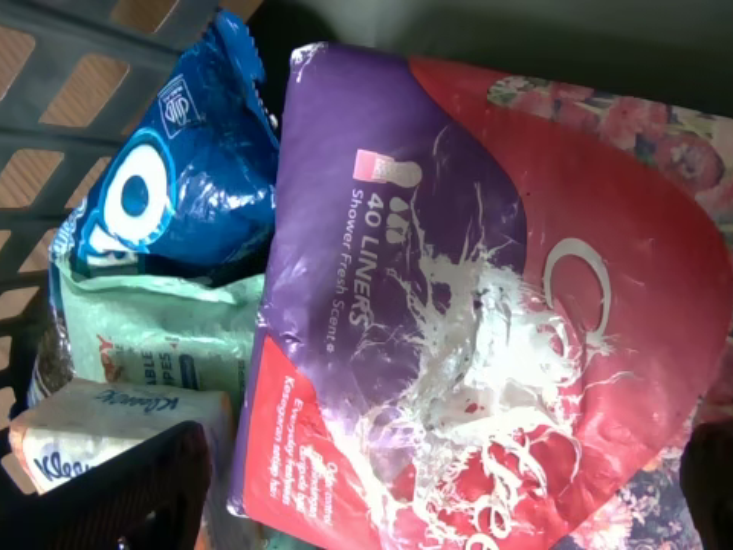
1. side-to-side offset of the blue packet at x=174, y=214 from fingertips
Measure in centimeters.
8 left
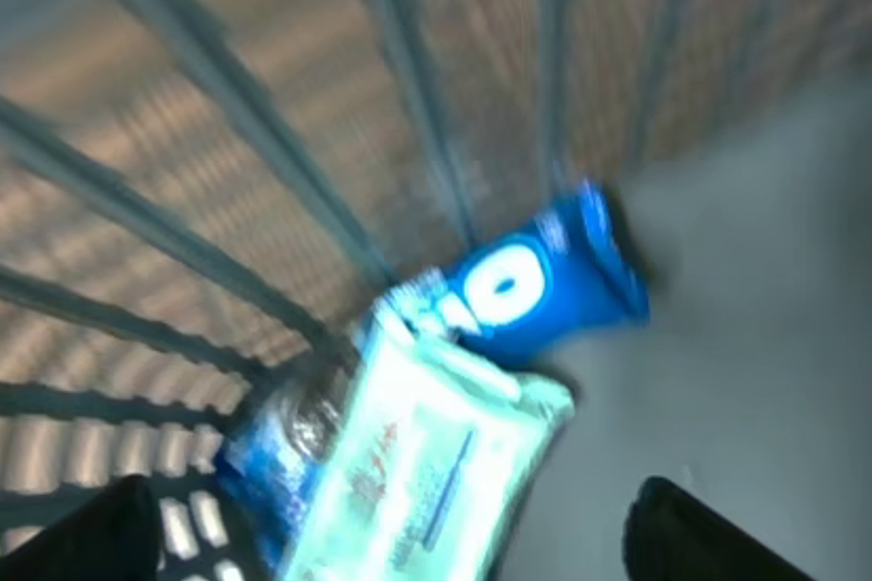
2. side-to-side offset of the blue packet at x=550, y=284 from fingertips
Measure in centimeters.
6 right
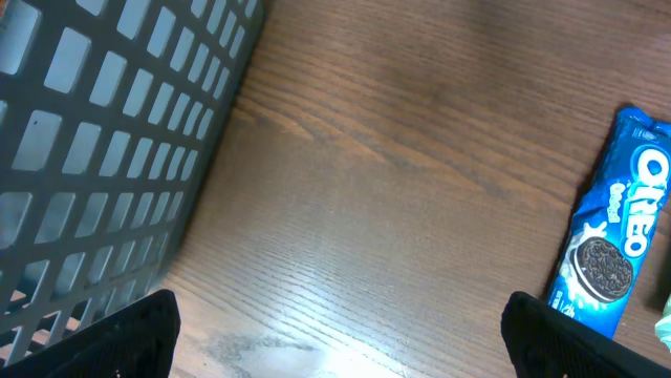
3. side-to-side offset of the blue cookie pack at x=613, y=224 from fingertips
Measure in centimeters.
21 right
